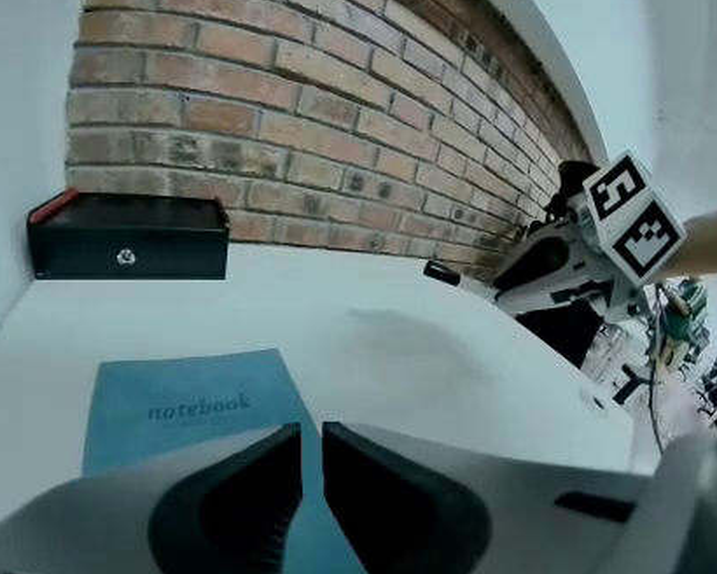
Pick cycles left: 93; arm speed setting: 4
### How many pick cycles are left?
There are 93 pick cycles left.

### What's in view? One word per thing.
Notebook, box, wall, table, grippers

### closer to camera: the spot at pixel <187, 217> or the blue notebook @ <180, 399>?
Comparing the spot at pixel <187, 217> and the blue notebook @ <180, 399>, the smaller distance from the camera belongs to the blue notebook @ <180, 399>.

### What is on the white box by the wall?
The box is black, with something red on top.

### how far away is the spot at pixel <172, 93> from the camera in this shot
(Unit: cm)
The depth of the spot at pixel <172, 93> is 27.1 centimetres.

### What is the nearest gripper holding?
It isn't holding anything that can be seen.

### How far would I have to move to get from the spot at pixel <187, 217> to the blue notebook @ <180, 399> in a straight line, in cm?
Taking depth into account, the spot at pixel <187, 217> and the blue notebook @ <180, 399> are 24.2 centimetres apart.

